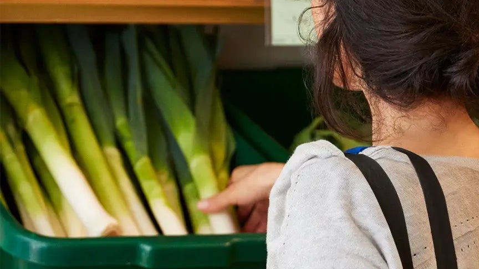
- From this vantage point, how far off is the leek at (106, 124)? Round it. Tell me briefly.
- Roughly 2.6 metres.
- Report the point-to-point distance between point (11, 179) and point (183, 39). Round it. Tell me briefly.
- That's roughly 0.4 metres.
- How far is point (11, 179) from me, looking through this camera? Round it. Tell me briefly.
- Close to 2.5 metres.
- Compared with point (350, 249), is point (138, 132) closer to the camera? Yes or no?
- No
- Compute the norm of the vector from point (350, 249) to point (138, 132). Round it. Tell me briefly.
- My estimate is 0.9 metres.
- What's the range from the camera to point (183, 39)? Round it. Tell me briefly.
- I'd say 2.7 metres.
